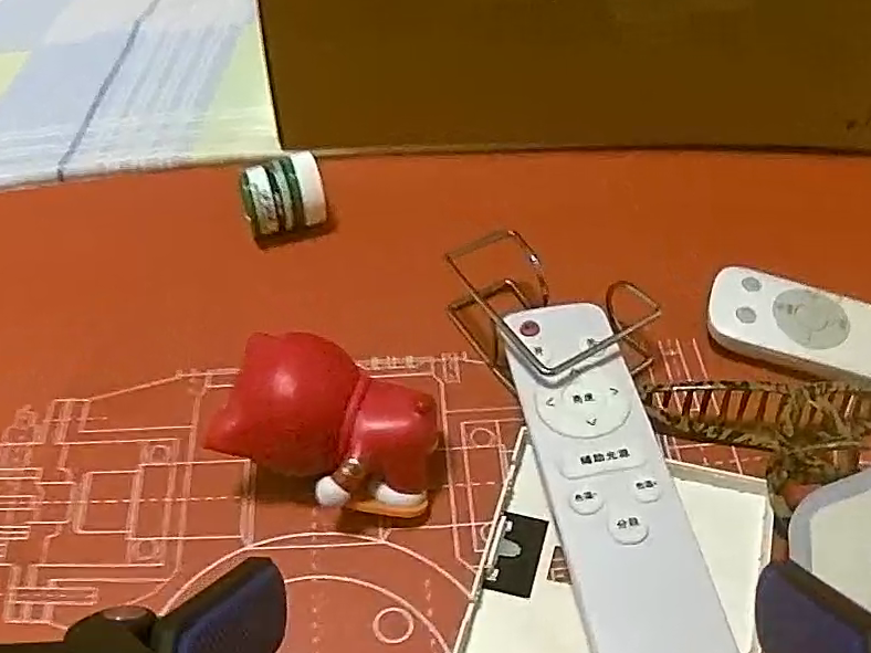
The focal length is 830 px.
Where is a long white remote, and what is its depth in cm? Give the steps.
Pixel: (611, 507)
Opposite edges: (552, 524), (674, 481)
Size in pixels = sqrt((674 - 552)^2 + (524 - 481)^2) = 129 px
True size ≈ 4.0 cm
Depth = focal length * true size / size in pixels = 830 * 4.0 / 129 = 25.7 cm
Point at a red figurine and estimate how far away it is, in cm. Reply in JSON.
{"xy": [324, 419], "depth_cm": 23.9}
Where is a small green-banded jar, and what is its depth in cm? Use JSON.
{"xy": [285, 198], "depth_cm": 32.3}
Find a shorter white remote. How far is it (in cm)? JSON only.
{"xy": [832, 330], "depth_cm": 30.0}
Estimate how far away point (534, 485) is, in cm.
26.7
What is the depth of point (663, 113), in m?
0.374
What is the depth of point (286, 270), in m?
0.327
